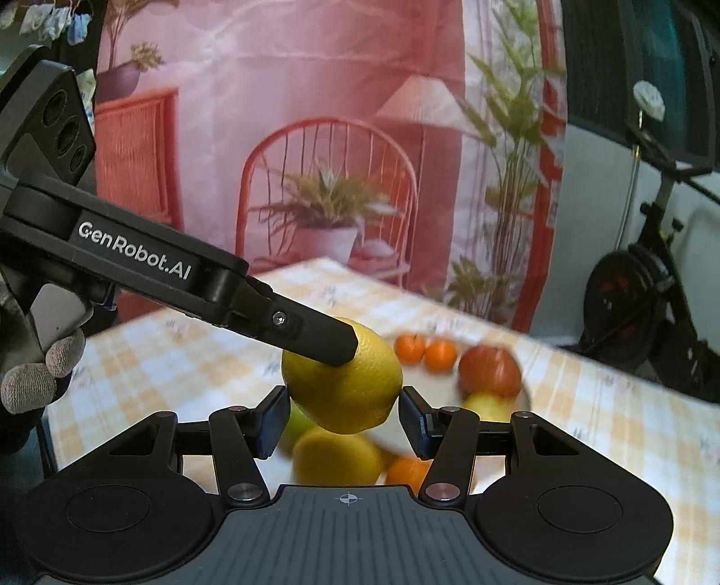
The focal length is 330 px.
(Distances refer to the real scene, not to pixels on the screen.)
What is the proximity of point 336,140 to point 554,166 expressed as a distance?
65.3 cm

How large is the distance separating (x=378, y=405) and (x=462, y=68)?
0.839 meters

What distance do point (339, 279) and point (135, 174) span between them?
49.3 centimetres

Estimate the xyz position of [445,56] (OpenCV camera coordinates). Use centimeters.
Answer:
(23.7, -60.9, 59.3)

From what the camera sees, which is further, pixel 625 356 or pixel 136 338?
pixel 625 356

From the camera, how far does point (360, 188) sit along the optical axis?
71.3 centimetres

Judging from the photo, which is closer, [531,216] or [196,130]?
[196,130]

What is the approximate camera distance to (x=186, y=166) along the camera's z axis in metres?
0.597

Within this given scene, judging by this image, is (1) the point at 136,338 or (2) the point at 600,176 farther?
(2) the point at 600,176

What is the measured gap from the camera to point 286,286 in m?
0.578

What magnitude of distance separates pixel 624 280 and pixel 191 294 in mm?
1417

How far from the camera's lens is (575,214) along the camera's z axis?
1.173m

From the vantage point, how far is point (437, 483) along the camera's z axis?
6.0cm

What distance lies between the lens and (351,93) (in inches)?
23.88

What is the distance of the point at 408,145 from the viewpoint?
27.08 inches

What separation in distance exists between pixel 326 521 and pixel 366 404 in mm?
84

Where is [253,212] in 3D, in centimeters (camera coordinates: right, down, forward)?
(-19.8, -22.1, 68.5)

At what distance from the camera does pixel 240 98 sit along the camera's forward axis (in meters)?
0.562

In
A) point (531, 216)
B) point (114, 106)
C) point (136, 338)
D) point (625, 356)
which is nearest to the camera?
point (136, 338)

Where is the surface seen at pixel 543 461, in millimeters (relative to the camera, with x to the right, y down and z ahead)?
(44, 33, 60)

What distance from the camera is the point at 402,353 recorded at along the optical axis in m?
0.373

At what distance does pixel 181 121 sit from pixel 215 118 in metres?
0.075

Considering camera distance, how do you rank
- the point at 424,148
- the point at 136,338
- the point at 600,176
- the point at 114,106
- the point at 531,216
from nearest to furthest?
the point at 136,338 < the point at 114,106 < the point at 424,148 < the point at 531,216 < the point at 600,176
